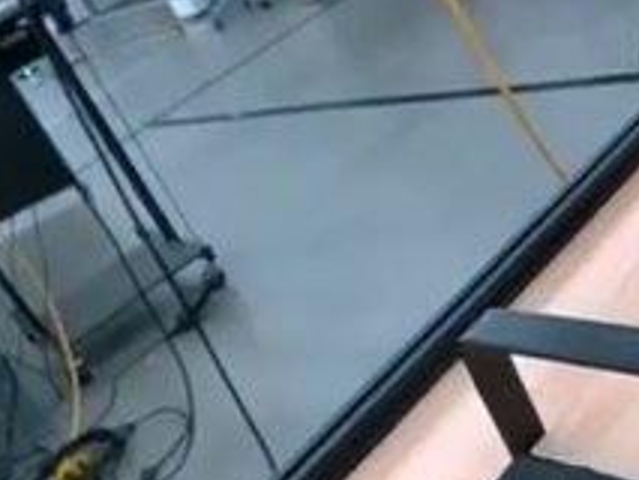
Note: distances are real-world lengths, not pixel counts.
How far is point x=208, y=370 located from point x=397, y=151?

120 cm

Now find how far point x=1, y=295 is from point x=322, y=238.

108 cm

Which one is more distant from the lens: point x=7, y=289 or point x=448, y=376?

point x=7, y=289

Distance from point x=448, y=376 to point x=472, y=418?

5 cm

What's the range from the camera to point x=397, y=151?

357 cm

